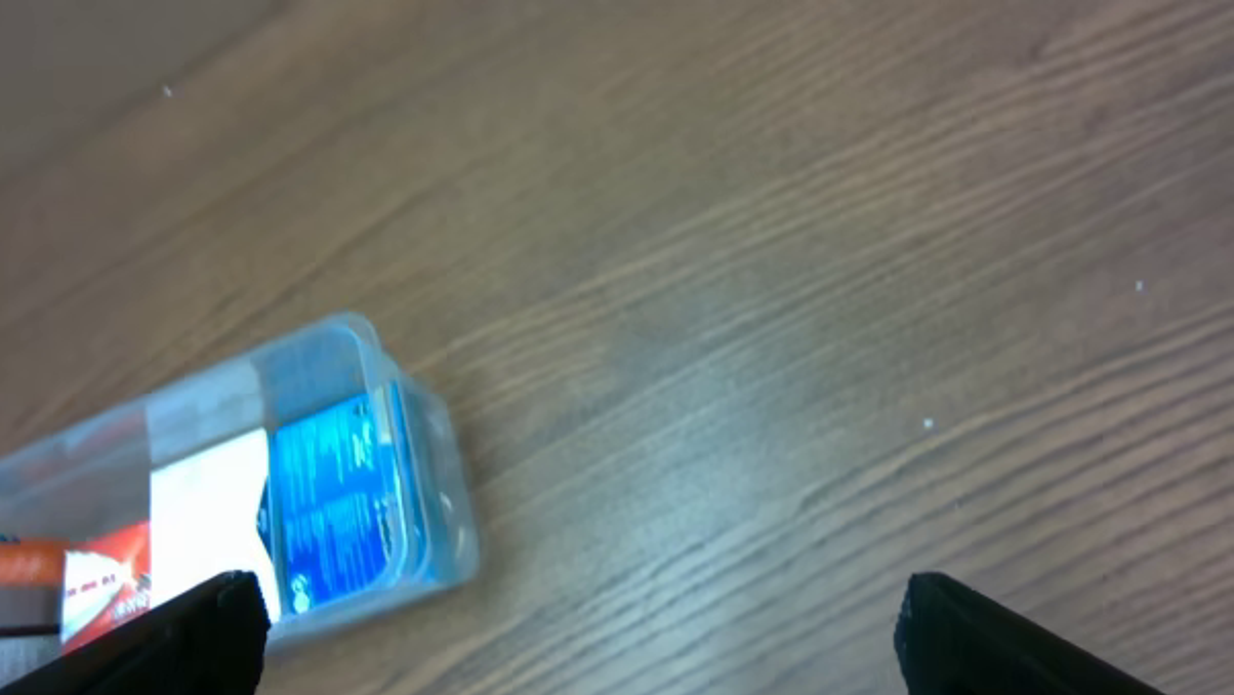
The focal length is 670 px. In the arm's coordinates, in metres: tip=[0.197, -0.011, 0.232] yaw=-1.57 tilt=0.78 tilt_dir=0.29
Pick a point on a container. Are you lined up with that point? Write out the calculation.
Container: at (124, 470)
Going straight down, the gripper lands at: (710, 593)
Error right in the image: about -0.333 m
Error up in the image: about 0.064 m
Image right, in the arm's axes = (cos(yaw), sin(yaw)) = (cos(-1.57), sin(-1.57)) = (0.001, -1.000)
Image up, in the arm's axes = (-sin(yaw), cos(yaw)) = (1.000, 0.001)
Move = error right * image right + error up * image up = -0.333 * (0.001, -1.000) + 0.064 * (1.000, 0.001) = (0.064, 0.333) m
Goal = tip + move = (0.197, -0.011) + (0.064, 0.333) = (0.261, 0.322) m
Length of the move = sqrt(0.064^2 + 0.333^2) = 0.339 m
Lined up (within 0.02 m)? 0.339 >= 0.02, so no
